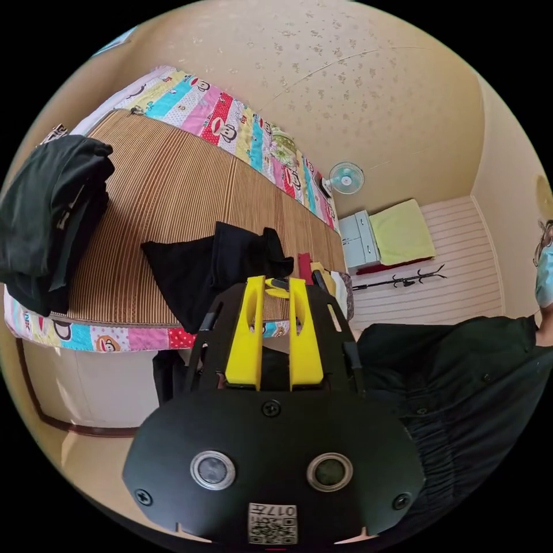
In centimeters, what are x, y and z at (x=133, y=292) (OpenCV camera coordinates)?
(-45.0, 3.5, 37.7)

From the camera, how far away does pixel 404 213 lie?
7.749 feet

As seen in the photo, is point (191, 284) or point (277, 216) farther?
point (277, 216)

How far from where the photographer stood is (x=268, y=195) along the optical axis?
3.202ft

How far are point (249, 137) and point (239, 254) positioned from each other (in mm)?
1014

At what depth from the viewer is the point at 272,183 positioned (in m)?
1.034

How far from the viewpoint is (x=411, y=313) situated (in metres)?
2.411

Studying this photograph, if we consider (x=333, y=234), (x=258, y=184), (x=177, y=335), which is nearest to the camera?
(x=177, y=335)

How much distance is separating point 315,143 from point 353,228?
1798 millimetres

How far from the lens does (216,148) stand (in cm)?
69.3

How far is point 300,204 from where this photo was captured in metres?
1.280

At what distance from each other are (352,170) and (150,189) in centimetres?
196.4

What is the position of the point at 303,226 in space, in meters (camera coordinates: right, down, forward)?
(0.195, -0.435, 1.234)

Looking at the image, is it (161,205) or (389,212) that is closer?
(161,205)

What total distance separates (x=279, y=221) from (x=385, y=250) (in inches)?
100.02

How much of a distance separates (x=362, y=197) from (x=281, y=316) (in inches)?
107.21

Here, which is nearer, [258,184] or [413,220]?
[258,184]

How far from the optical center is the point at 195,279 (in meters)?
0.534

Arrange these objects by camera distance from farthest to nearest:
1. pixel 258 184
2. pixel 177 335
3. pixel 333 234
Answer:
pixel 333 234 > pixel 258 184 > pixel 177 335

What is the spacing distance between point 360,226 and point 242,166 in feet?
8.671

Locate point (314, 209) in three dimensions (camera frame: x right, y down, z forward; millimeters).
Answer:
(347, -716, 1497)

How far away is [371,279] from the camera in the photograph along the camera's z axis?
2899 mm

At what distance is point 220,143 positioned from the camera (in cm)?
72.0
